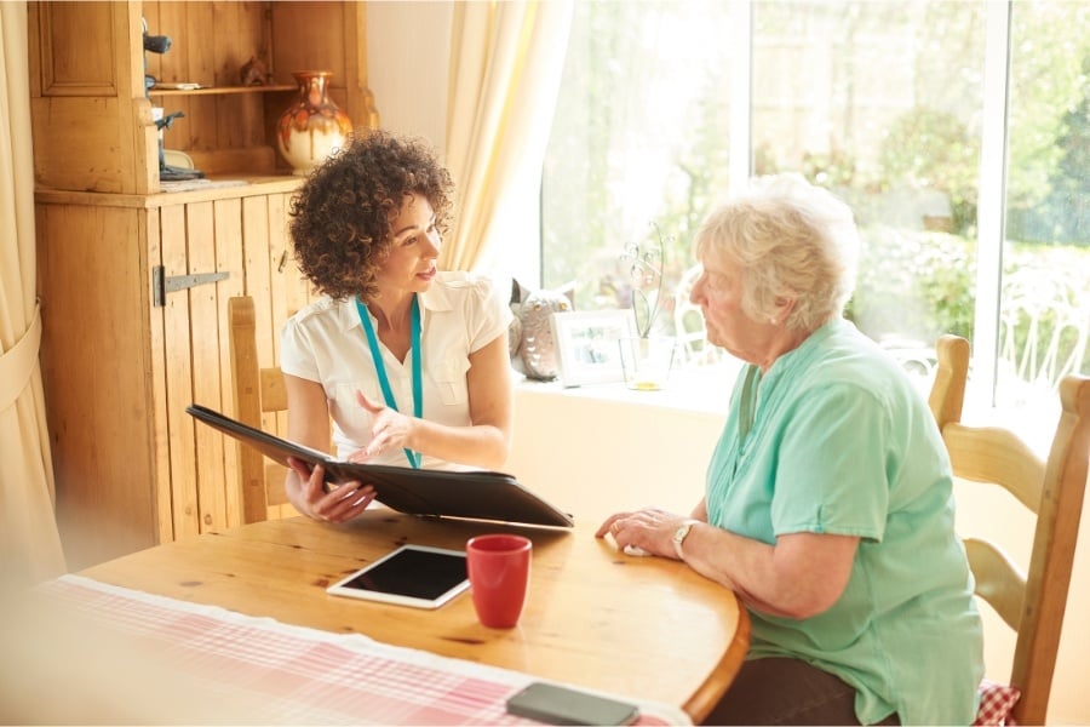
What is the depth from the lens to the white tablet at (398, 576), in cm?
160.2
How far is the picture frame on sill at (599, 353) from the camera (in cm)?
334.0
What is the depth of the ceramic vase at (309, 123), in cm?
335.4
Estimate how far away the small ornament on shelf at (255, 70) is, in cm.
341.6
